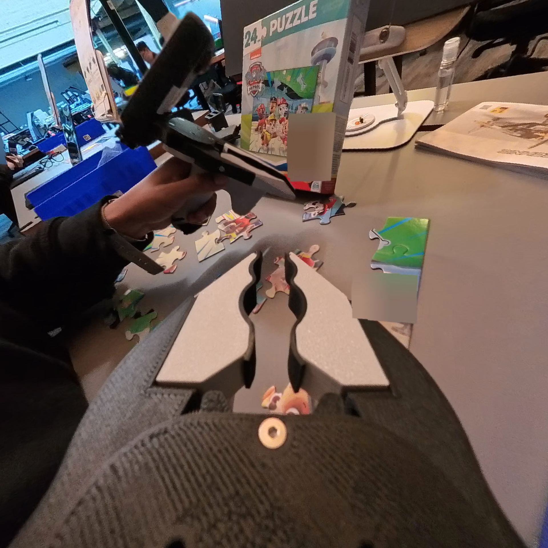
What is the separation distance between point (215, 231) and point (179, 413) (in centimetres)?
35.3

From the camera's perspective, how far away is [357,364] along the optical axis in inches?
2.70

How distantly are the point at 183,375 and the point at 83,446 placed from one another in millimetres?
24

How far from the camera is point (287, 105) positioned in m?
0.32

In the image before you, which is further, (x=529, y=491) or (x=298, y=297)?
(x=529, y=491)

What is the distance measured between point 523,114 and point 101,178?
761mm

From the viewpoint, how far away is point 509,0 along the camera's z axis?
120.9 cm

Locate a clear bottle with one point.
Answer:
[444,77]

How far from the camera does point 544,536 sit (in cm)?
11.0

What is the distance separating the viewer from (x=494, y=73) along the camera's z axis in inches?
59.64

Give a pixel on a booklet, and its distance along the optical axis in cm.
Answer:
(489, 139), 29.7 cm

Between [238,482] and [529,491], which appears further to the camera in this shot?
[529,491]

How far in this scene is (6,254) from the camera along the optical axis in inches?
11.12

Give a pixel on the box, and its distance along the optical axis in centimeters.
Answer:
(296,74), 30.0 centimeters

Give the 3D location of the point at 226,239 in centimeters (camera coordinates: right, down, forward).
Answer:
(-7.4, -5.3, 36.0)

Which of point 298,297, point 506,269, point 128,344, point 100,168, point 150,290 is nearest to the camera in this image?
point 298,297

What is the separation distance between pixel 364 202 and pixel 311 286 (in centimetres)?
25.3

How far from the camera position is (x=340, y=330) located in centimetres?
8.0

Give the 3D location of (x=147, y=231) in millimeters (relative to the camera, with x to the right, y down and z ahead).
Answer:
(-161, -54, 294)

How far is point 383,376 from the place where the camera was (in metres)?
0.07
